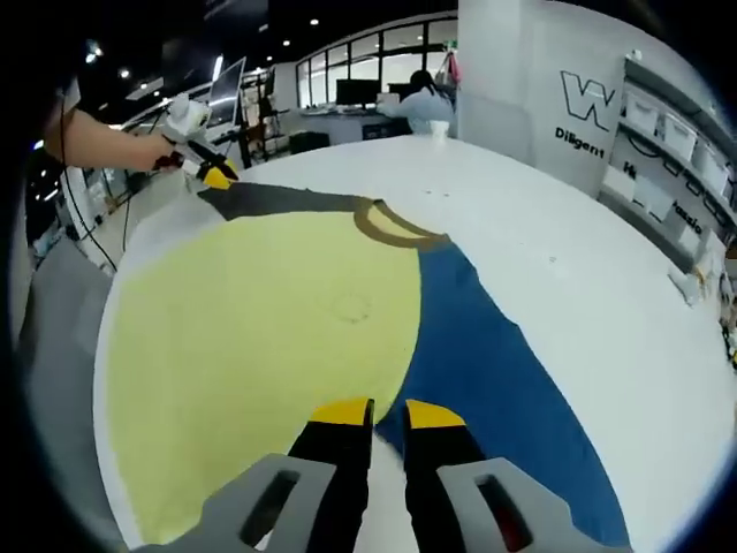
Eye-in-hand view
Prompt: Guess how far the blue sleeve at [507, 392] is from the lens.
Response: Approx. 5.8 in.

Prompt: Guess how far the table at [553, 230] is from the lens.
Response: Approx. 12.9 in.

Prompt: Guess how far the black sleeve at [276, 199] is from the lens.
Response: Approx. 14.6 in.

Prompt: Guess how far the spot at pixel [548, 224] is from the lens.
Response: Approx. 13.6 in.

Prompt: Guess how far the spot at pixel [522, 301] is from the lens.
Response: Approx. 8.4 in.

